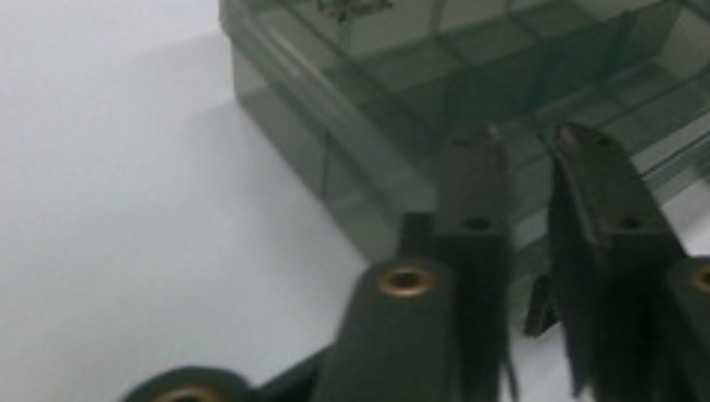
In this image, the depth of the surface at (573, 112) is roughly 26.3 cm.
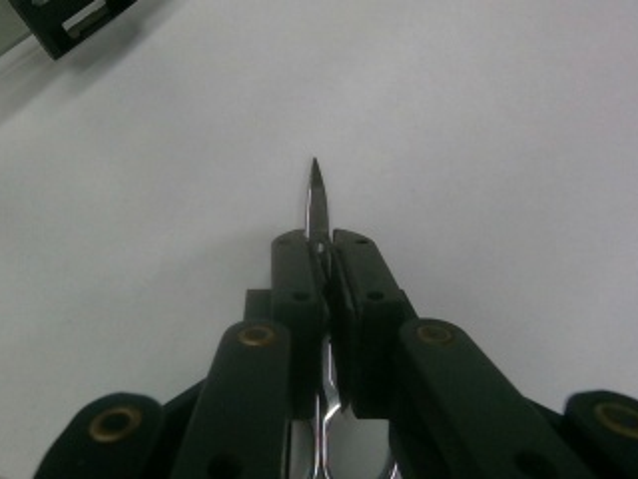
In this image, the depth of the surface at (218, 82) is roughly 12.0 cm.
